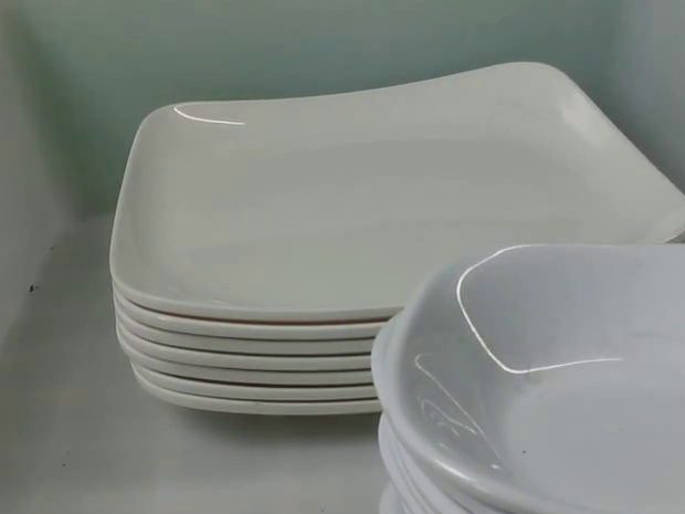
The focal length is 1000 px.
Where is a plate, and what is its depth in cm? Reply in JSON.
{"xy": [303, 200], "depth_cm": 47.2}
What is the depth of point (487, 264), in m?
0.282
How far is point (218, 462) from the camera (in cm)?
39.0
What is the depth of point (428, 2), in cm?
54.6
